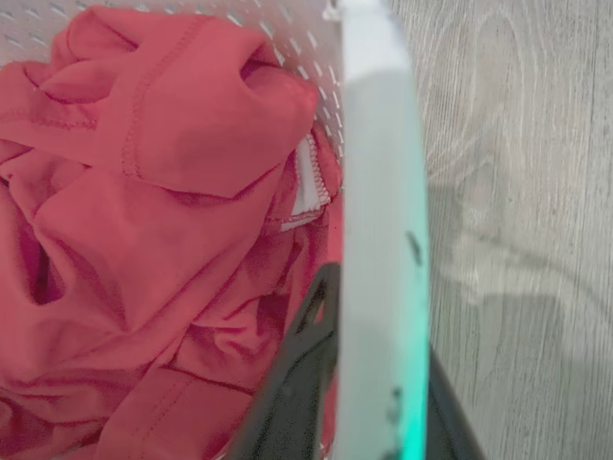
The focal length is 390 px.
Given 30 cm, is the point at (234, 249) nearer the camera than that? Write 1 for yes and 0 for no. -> 1
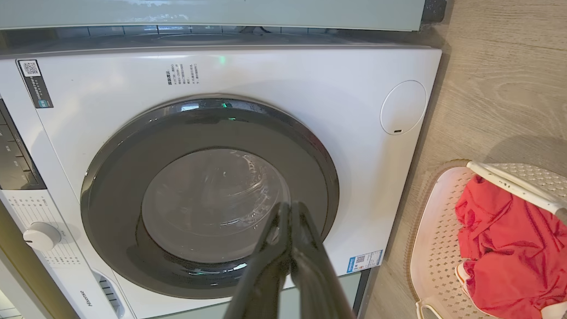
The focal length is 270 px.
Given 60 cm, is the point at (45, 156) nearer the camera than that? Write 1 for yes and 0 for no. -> 1
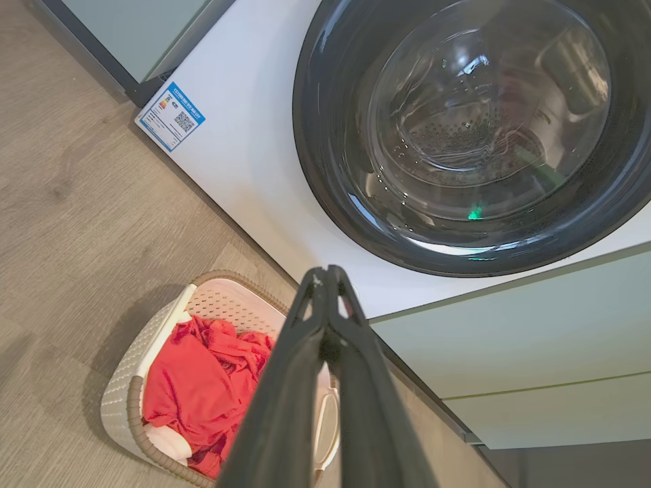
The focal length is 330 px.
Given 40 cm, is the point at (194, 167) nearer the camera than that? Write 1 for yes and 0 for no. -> 0
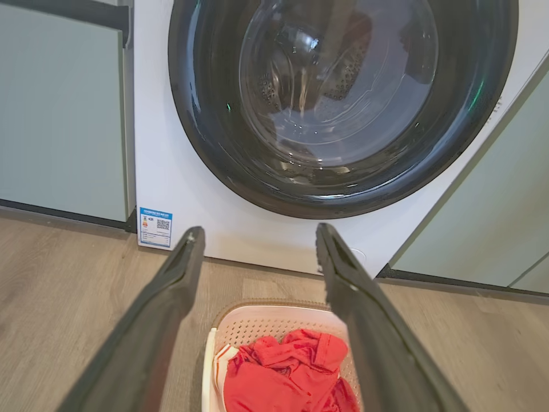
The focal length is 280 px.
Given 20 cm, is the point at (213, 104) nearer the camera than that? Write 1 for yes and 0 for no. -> 0
